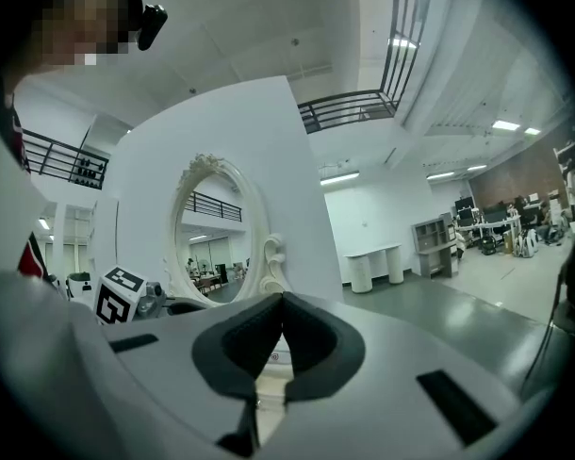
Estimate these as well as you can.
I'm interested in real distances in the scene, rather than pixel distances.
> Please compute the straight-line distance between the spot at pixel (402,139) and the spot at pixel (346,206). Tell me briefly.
1.77 meters
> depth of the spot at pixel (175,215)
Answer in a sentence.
It's 0.59 meters away.
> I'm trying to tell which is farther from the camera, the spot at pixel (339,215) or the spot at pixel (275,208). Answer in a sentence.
The spot at pixel (339,215) is more distant.
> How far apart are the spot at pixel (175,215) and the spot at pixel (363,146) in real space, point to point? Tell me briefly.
Best guess: 2.96 meters.
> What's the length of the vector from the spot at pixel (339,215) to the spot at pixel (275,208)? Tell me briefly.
Around 2.93 meters, point to point.
